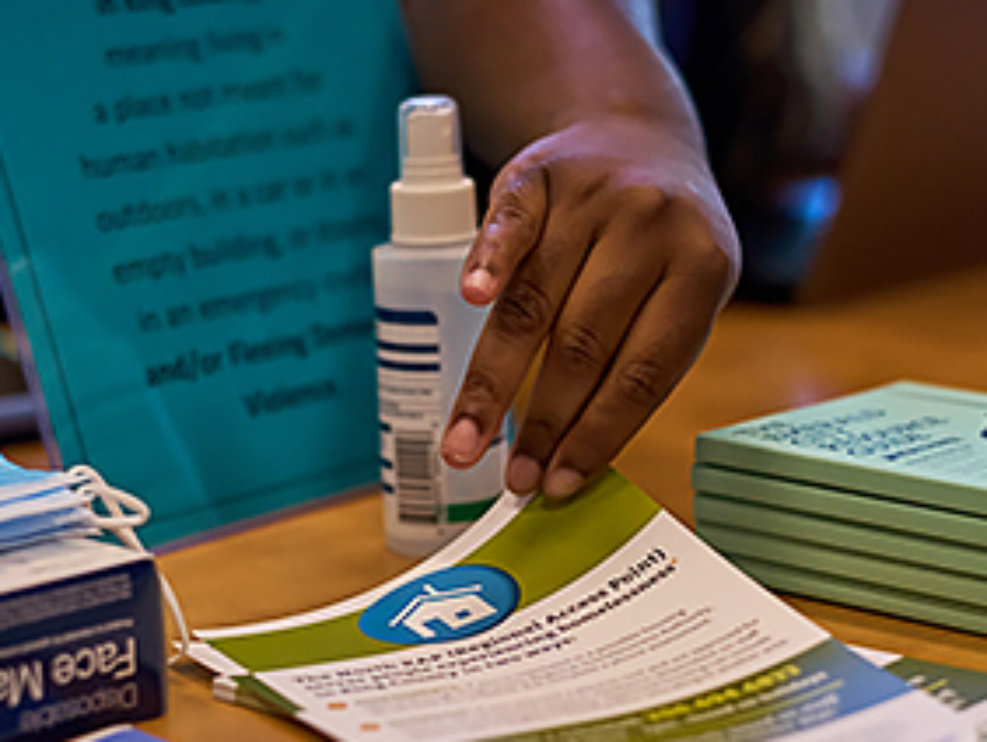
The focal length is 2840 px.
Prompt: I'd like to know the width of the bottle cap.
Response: About 2.1 cm

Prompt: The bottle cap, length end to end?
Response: About 4.2 cm

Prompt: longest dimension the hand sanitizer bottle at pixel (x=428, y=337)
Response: About 13.1 cm

